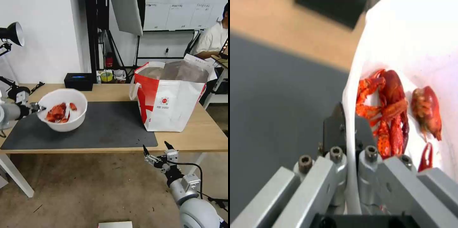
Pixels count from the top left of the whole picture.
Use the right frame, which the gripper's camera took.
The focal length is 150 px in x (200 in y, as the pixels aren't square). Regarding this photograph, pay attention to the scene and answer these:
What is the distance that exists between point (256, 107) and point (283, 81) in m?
0.075

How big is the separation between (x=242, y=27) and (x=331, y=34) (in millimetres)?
243

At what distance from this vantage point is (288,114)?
0.999ft

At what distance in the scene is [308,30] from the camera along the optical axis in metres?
0.434

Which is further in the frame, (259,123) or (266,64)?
(266,64)

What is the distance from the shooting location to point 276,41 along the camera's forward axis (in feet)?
1.194

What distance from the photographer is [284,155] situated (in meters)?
0.272

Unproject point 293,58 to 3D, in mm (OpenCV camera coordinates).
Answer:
(-124, -102, 367)

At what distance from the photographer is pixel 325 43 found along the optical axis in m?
0.443

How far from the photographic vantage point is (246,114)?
10.49 inches

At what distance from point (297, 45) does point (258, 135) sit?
0.689 feet

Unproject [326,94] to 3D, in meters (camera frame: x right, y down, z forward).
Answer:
(-0.043, -0.036, 0.372)

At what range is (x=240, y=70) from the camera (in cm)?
29.2

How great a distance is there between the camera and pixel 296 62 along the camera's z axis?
1.204 feet

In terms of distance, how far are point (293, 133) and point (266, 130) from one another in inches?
1.99

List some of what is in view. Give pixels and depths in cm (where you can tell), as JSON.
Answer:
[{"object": "scraps", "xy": [388, 114]}, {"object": "mat", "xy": [247, 108], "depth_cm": 27.1}]

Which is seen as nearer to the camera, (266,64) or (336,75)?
(266,64)

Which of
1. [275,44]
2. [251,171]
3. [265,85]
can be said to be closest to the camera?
[251,171]
